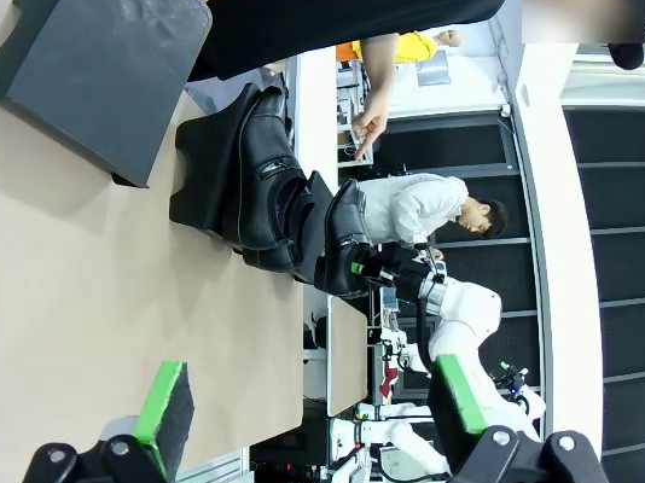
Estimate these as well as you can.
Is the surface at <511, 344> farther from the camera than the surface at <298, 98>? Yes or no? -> yes
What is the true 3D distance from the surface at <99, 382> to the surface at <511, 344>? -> 4.96m
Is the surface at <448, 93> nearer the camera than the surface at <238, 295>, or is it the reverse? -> the surface at <238, 295>
